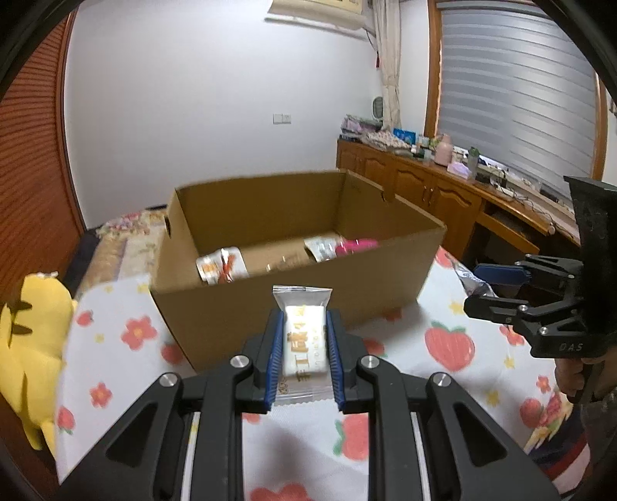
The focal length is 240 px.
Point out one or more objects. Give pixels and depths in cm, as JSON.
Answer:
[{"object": "small white snack packet", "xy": [305, 339], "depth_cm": 10.7}, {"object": "cardboard box", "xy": [297, 235], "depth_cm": 44.3}, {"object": "strawberry-print tablecloth", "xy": [444, 347], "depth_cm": 24.8}]

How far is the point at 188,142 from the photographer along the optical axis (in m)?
1.60

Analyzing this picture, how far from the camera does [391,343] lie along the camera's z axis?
0.26 meters

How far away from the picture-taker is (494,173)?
1171mm

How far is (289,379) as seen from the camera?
0.10 metres

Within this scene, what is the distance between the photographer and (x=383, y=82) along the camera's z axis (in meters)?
1.63

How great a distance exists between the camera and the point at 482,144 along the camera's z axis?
4.105 ft

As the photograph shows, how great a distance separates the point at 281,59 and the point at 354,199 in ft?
6.35

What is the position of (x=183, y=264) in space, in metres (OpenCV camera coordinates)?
(-0.144, 0.010, 0.250)

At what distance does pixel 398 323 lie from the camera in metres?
0.28

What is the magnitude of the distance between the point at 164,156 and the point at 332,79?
64.96 inches

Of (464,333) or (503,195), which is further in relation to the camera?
(503,195)

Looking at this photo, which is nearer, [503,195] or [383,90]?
[503,195]

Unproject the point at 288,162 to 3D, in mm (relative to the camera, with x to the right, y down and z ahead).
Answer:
(-172, -885, 2108)

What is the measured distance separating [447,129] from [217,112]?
1885 mm

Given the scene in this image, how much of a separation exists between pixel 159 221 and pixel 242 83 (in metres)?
1.34

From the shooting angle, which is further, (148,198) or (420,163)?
(148,198)

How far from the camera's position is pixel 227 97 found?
5.003ft
